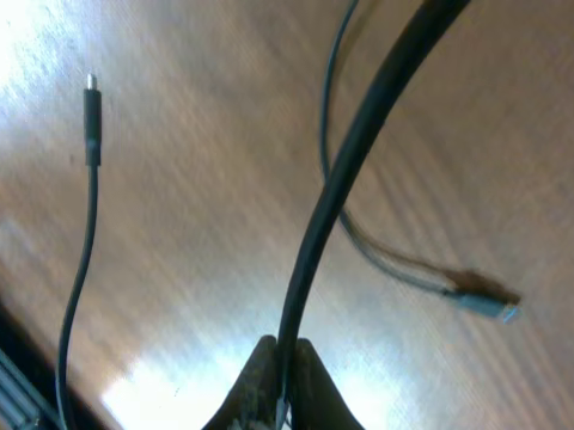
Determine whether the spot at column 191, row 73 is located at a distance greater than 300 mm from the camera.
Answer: No
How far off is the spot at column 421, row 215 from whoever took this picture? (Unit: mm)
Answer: 240 mm
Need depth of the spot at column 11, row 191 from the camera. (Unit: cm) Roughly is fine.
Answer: 30 cm
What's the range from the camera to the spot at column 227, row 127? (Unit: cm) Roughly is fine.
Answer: 25 cm
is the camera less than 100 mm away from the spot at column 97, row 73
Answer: No
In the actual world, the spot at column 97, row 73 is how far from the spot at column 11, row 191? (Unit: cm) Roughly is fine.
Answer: 12 cm
